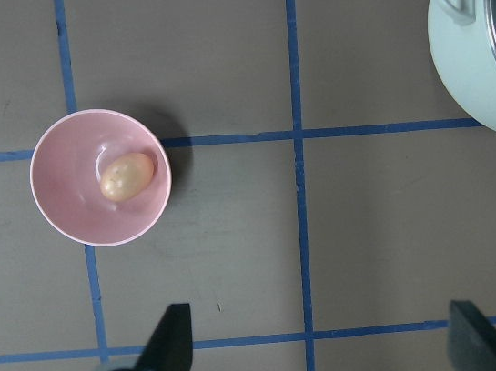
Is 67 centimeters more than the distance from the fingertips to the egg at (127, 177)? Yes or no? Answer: yes
